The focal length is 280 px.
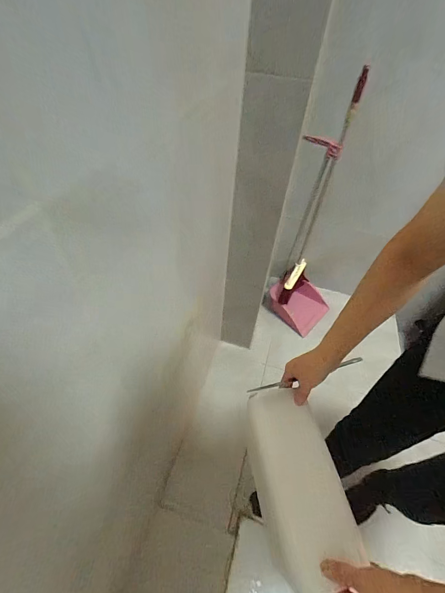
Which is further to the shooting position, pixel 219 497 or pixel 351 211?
pixel 351 211

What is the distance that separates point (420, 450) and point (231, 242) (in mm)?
747

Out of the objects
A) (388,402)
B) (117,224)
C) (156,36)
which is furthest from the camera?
(117,224)

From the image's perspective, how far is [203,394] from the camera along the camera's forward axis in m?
1.172

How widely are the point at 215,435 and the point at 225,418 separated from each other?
7.5 centimetres

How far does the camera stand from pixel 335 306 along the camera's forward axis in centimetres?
139.1

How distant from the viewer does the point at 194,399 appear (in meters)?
1.151

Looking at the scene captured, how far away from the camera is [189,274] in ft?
3.487

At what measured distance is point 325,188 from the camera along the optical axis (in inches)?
42.11

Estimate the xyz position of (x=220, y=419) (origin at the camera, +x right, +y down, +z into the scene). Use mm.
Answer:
(-6, 489, 1125)

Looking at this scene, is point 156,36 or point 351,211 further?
point 351,211

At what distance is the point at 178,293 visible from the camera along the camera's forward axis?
1.096m

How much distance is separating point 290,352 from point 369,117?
36.94 inches

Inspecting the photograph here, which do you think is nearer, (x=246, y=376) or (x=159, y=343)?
(x=159, y=343)

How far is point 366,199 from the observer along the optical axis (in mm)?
1139

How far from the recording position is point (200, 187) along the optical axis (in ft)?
2.421

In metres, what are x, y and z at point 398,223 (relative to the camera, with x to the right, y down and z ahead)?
(0.772, -0.322, 1.241)

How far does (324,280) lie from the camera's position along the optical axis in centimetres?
150.3

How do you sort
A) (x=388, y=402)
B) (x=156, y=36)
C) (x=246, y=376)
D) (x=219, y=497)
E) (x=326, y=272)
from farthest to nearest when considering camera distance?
1. (x=326, y=272)
2. (x=246, y=376)
3. (x=219, y=497)
4. (x=388, y=402)
5. (x=156, y=36)

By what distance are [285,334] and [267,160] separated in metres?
0.810

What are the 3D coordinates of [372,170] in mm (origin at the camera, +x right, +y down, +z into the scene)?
(550, -464, 1037)

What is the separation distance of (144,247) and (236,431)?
780 millimetres

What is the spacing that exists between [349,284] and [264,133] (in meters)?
1.080
